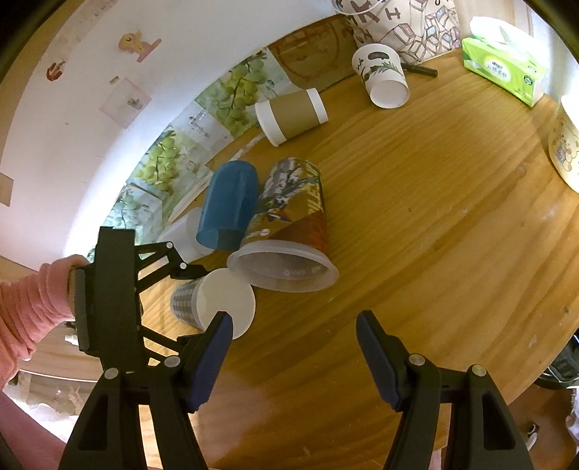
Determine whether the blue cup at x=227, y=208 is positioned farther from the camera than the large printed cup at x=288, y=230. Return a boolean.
True
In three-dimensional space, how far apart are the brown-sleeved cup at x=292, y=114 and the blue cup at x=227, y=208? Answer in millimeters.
Around 141 mm
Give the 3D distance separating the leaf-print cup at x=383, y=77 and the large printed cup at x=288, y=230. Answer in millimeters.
Around 220 mm
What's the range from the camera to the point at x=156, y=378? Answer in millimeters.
Around 58 mm
